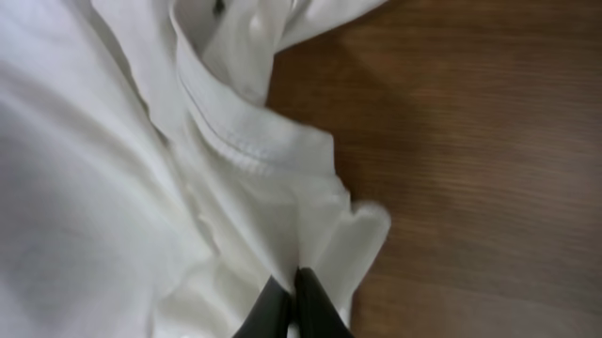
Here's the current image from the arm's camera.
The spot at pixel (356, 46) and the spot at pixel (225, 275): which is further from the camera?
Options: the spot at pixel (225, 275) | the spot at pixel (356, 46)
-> the spot at pixel (225, 275)
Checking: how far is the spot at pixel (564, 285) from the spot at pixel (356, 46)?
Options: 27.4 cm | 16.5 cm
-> 16.5 cm
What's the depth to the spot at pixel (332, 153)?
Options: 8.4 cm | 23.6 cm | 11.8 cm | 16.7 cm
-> 16.7 cm
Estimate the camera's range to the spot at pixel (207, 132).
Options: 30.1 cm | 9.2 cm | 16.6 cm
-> 16.6 cm
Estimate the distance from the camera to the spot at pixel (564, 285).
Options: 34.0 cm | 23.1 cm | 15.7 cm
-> 15.7 cm
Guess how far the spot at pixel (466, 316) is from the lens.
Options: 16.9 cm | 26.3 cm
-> 16.9 cm
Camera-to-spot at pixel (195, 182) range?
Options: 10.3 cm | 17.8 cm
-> 17.8 cm
